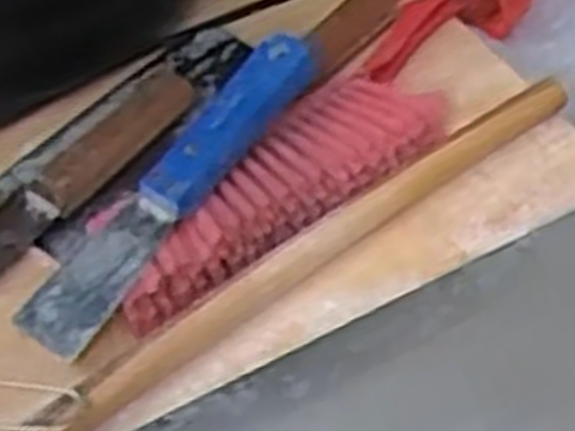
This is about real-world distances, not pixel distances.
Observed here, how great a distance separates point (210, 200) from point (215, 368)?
0.090m

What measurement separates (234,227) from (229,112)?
2.50 inches

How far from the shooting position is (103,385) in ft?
1.898

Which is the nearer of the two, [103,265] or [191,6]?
[103,265]

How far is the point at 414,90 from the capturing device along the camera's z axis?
0.726m

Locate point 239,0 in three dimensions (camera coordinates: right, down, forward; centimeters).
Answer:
(-3.1, -14.2, 80.6)

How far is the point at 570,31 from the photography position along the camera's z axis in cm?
117.6

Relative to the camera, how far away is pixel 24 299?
25.46 inches

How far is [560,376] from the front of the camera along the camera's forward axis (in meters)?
0.543

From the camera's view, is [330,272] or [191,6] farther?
[191,6]

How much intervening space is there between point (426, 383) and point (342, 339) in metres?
0.047

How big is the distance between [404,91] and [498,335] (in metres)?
0.203

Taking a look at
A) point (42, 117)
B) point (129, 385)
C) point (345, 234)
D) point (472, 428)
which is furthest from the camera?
point (42, 117)

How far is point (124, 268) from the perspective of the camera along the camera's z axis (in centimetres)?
61.9

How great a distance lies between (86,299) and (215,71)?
196mm

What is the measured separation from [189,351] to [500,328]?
15.7 cm

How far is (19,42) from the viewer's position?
69.3 cm

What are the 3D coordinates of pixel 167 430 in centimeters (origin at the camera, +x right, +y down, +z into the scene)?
(-5.4, 9.7, 54.4)

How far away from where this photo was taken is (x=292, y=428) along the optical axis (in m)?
0.541

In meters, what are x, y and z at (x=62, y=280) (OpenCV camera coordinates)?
(-0.115, 0.034, 0.623)

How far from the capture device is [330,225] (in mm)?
644

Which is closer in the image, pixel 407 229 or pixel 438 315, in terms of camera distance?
pixel 438 315

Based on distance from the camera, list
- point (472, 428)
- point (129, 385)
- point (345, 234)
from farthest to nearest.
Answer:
point (345, 234) > point (129, 385) > point (472, 428)
